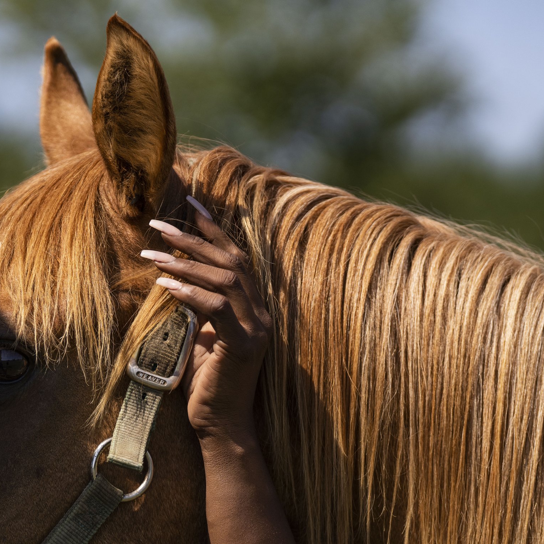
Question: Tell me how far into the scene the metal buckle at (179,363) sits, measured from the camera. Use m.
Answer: 0.584 m

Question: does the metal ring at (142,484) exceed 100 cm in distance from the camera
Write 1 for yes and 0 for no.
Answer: 0

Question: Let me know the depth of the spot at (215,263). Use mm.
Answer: 587 mm

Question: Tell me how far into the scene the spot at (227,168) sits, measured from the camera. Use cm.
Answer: 67.8 cm

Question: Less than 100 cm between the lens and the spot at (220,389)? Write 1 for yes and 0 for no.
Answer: 1

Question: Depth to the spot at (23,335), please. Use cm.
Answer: 57.6 cm

